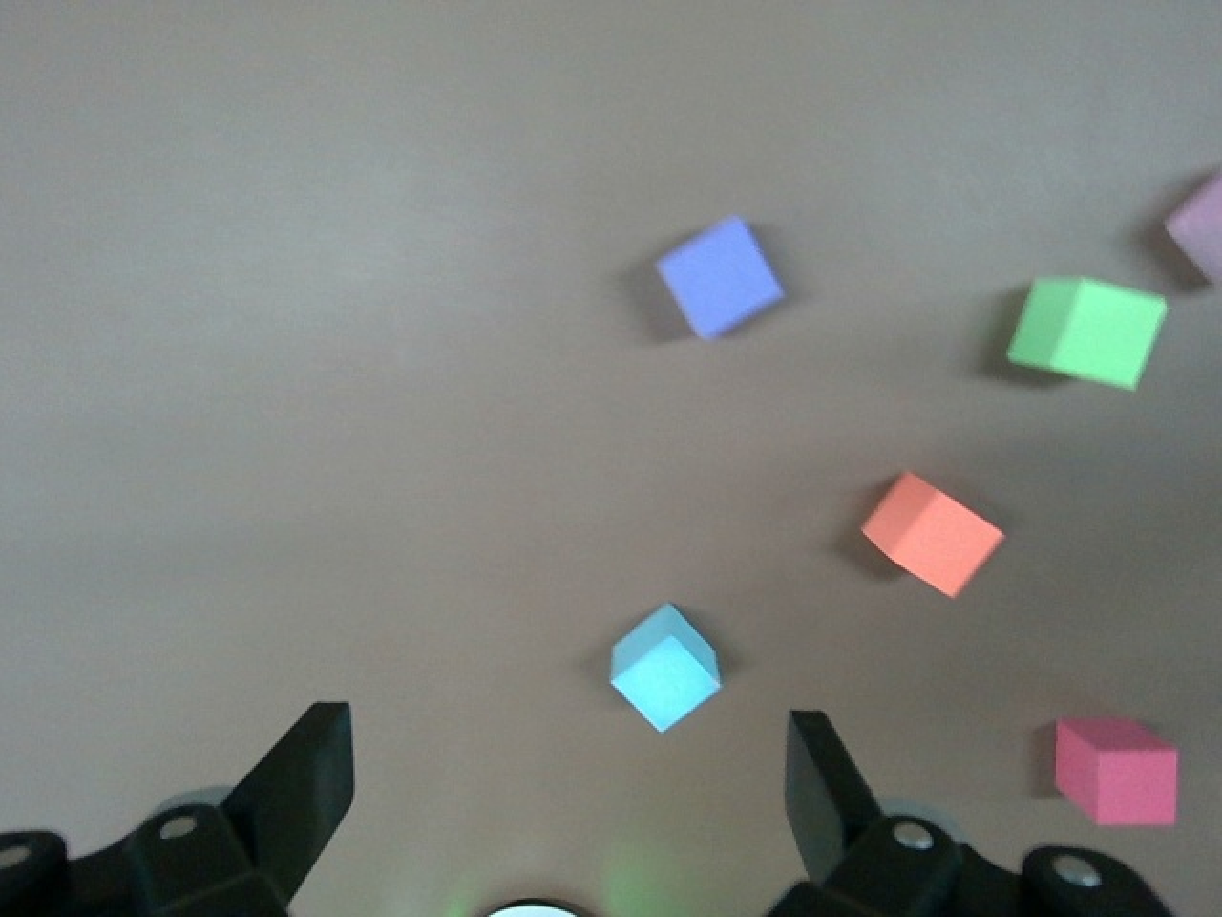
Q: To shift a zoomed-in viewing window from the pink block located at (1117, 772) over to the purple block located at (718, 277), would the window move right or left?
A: left
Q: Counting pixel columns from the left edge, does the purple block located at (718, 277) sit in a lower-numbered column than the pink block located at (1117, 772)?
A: yes
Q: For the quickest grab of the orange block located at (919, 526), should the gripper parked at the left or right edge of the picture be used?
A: right
